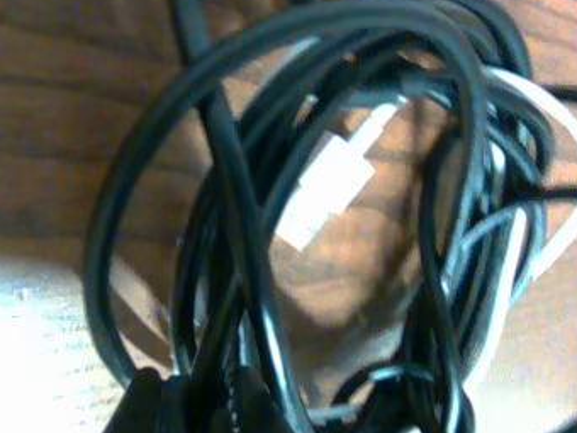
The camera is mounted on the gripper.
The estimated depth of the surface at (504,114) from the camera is 15.2 centimeters.
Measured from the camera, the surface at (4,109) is 8.4 centimeters away.
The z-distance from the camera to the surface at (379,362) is 17.3 centimeters.
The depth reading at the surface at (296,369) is 15.8 centimeters.
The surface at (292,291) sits 14.6 centimeters from the camera.
